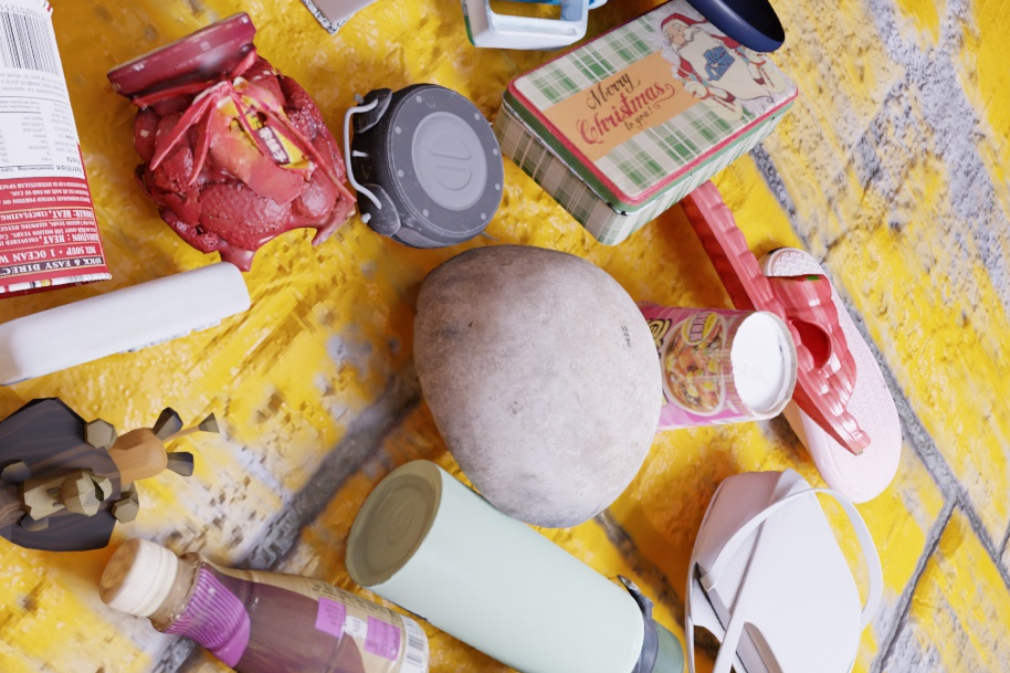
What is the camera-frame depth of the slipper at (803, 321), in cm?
72.8
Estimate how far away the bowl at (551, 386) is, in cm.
59.1
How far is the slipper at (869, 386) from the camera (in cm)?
82.5
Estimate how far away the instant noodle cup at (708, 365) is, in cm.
68.8
